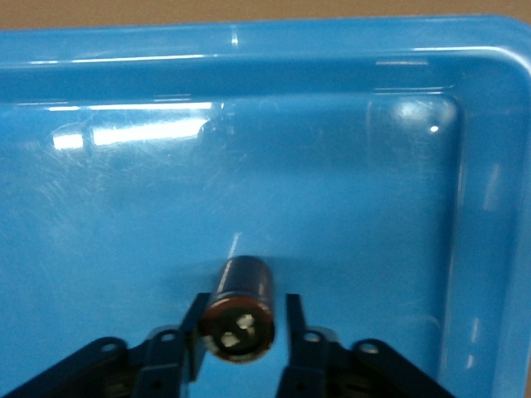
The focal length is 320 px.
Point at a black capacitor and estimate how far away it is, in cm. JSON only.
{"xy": [241, 303], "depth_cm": 12.2}
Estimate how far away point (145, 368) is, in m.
0.093
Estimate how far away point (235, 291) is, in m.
0.126
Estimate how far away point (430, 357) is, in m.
0.178
